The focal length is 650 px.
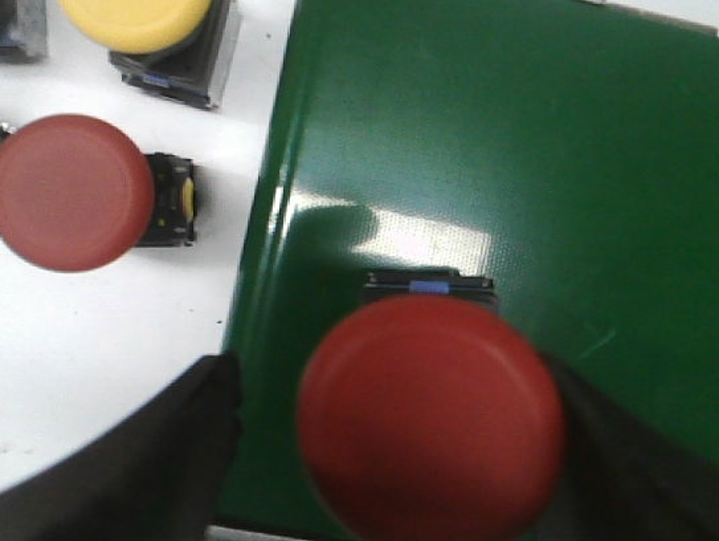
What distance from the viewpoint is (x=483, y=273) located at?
0.558 ft

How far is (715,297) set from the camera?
17.5 centimetres

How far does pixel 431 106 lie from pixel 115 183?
0.080 m

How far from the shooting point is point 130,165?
157 mm

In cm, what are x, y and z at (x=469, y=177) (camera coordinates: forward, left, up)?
(16.9, -2.9, 2.4)

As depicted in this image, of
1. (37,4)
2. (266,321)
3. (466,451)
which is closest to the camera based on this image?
(466,451)

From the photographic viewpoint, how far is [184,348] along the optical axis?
236mm

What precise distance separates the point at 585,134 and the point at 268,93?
11.5cm

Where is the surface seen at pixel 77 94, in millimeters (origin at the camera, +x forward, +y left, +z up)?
(227, 98, 61)

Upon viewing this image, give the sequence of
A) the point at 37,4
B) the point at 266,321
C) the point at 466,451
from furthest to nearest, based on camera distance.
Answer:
the point at 37,4, the point at 266,321, the point at 466,451

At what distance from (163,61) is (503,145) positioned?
101 millimetres

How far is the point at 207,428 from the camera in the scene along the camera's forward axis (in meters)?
0.107

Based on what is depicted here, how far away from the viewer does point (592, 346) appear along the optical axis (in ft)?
0.568

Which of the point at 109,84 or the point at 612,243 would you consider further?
the point at 109,84

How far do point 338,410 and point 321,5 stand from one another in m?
0.111

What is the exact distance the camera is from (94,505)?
72 mm

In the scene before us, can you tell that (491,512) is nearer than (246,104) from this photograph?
Yes

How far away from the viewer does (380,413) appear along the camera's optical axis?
99 millimetres

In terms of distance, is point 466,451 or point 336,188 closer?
point 466,451

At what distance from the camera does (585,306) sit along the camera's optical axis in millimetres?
172

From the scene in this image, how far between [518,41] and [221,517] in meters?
0.143

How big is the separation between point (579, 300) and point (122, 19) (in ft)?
0.442

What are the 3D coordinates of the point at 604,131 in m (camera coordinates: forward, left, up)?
(0.170, -0.065, 0.037)
